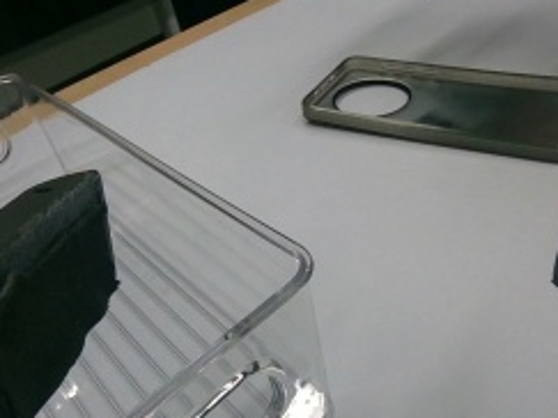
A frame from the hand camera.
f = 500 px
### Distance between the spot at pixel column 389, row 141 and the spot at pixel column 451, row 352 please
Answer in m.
Roughly 0.153 m in a straight line.

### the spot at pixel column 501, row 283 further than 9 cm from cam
yes

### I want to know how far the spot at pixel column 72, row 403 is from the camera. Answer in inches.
Looks like 7.9 in.

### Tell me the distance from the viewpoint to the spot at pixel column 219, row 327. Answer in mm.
217 mm or so.

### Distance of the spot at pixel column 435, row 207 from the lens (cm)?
Roughly 25.1 cm.

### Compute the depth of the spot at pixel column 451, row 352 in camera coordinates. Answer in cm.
About 18.6 cm.

